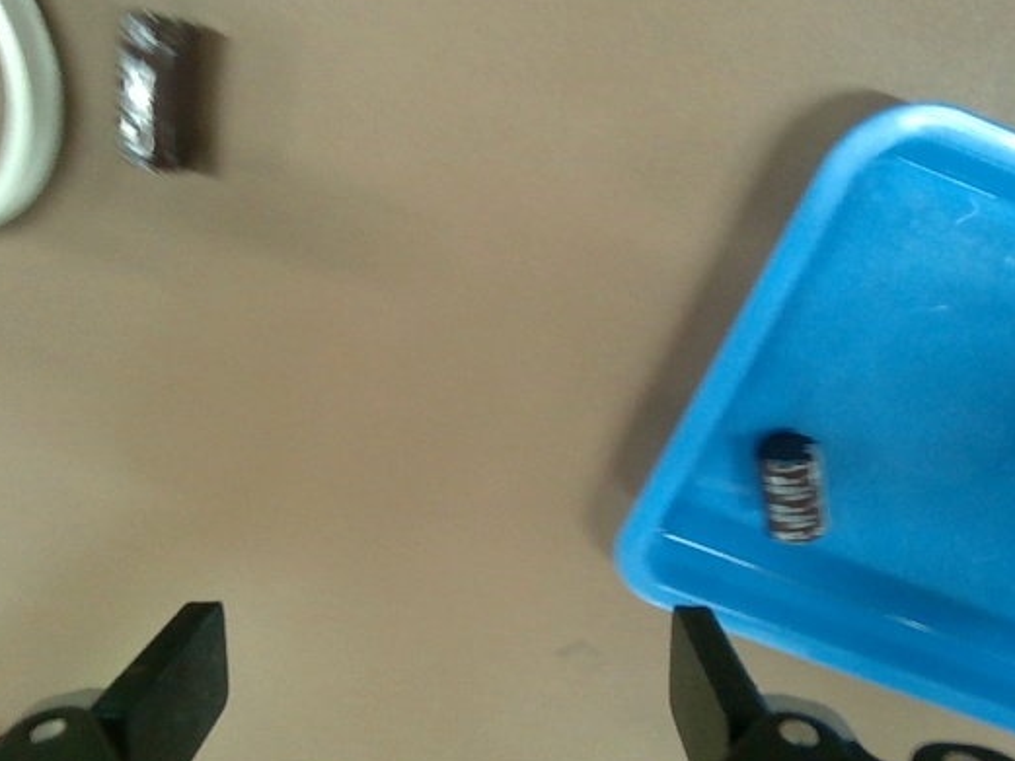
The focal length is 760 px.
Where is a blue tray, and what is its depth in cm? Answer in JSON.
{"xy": [924, 327], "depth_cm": 34.3}
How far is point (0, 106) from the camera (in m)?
0.35
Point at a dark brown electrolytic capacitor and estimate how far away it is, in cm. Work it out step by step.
Pixel: (158, 55)
Endpoints: (154, 170), (160, 16)
Apparent size = √((160 - 154)² + (170 - 16)²) = 154 px
Actual size ≈ 6.1 cm
Distance from the camera = focal length × actual size / apparent size = 760 × 6.1 / 154 = 30.1 cm
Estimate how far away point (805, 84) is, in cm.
30.8
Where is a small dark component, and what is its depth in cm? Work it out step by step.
Pixel: (789, 468)
Endpoints: (785, 431), (799, 541)
Apparent size = √((799 - 785)² + (541 - 431)²) = 111 px
Actual size ≈ 5.3 cm
Distance from the camera = focal length × actual size / apparent size = 760 × 5.3 / 111 = 36.3 cm
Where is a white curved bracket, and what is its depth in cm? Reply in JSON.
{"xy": [24, 162], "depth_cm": 33.5}
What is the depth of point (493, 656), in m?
0.46
